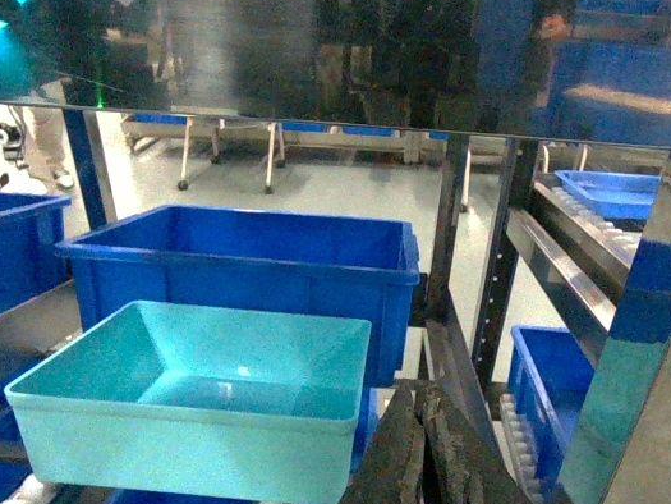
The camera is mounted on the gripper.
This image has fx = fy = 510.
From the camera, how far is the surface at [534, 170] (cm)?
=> 84.6 centimeters.
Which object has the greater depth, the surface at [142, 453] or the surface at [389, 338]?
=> The surface at [389, 338].
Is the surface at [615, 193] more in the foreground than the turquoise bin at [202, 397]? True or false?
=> False.
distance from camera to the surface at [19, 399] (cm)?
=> 47.4 centimeters.
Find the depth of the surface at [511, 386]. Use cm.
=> 117.8 centimeters.
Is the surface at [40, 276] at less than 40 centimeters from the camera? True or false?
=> False.
